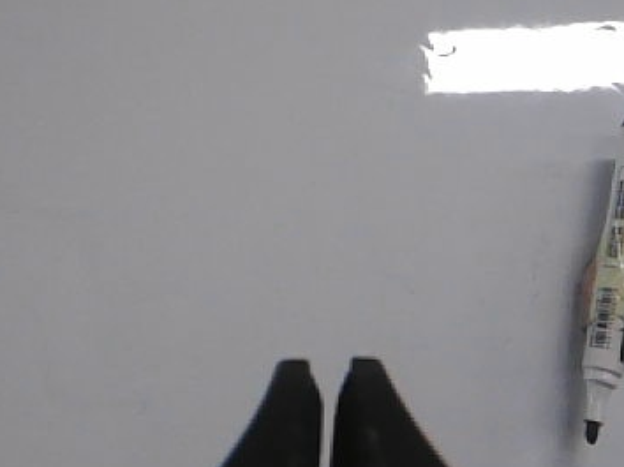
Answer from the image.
**Question:** What's the camera's distance to the surface at [235, 272], in cm?
**Answer:** 35.8 cm.

**Question:** What's the camera's distance to the surface at [25, 245], in cm?
**Answer:** 36.3 cm.

**Question:** What's the camera's distance to the surface at [418, 80], in cm?
**Answer:** 38.8 cm.

**Question:** What's the camera's distance to the surface at [32, 288], in cm?
**Answer:** 35.6 cm.

**Question:** What's the camera's distance to the surface at [378, 152], in cm?
**Answer:** 37.7 cm.

**Question:** What's the camera's distance to the surface at [254, 370], in cm?
**Answer:** 34.5 cm.

**Question:** Please report the distance between the lens and the surface at [390, 453]. In cm, please.
**Answer:** 9.0 cm.

**Question:** how far away is the surface at [25, 245] from the surface at [418, 80]
In cm, please.
**Answer:** 18.4 cm.

